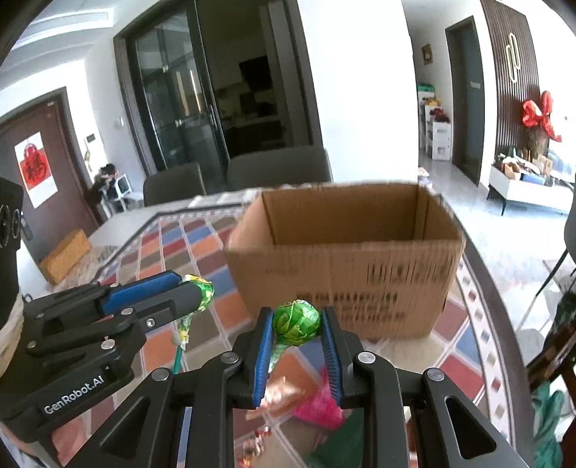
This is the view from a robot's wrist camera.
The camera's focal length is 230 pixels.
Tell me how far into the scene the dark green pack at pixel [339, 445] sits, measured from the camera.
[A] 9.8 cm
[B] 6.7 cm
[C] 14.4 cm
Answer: [C]
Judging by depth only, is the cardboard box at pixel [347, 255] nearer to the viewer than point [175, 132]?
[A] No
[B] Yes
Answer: [B]
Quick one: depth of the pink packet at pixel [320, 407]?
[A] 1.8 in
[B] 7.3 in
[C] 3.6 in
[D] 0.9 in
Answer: [B]
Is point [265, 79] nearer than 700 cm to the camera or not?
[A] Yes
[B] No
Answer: [A]
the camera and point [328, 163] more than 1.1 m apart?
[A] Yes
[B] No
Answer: [B]
